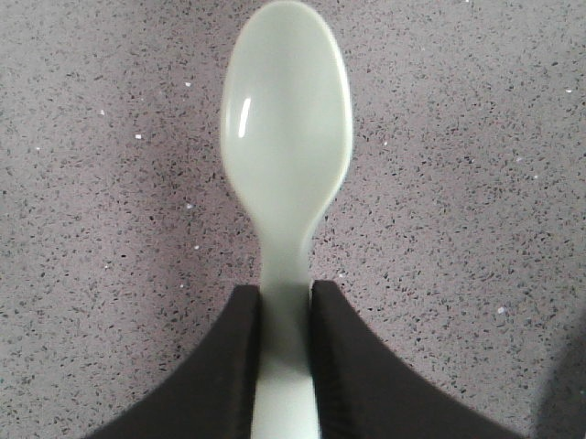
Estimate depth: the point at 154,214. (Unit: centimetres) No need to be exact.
The depth is 26 cm.
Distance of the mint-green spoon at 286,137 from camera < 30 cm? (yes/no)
Yes
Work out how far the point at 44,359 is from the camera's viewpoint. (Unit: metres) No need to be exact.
About 0.24 m from the camera.
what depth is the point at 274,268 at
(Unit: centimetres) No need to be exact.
11 cm or so.
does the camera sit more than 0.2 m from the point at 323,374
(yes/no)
No
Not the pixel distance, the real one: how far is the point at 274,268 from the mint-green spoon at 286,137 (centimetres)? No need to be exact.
About 4 cm, straight-line.
